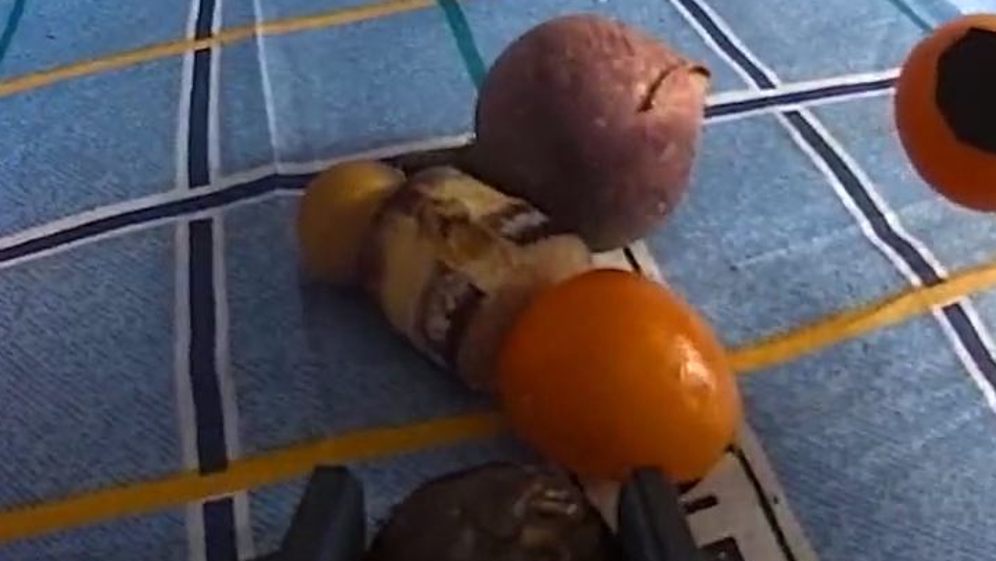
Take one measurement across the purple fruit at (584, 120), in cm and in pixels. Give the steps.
True size ~ 4.4 cm
Endpoints: (491, 67), (688, 180)
Size in pixels = sqrt((688 - 491)**2 + (180 - 67)**2) = 227 px
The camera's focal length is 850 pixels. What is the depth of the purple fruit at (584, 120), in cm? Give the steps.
Depth = focal length * true size / size in pixels = 850 * 4.4 / 227 = 16.5 cm
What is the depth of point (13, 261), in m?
0.182
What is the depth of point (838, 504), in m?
0.138
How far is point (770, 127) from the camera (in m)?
0.214
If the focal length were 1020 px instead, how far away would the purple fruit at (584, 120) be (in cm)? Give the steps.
Depth = focal length * true size / size in pixels = 1020 * 4.4 / 227 = 19.8 cm
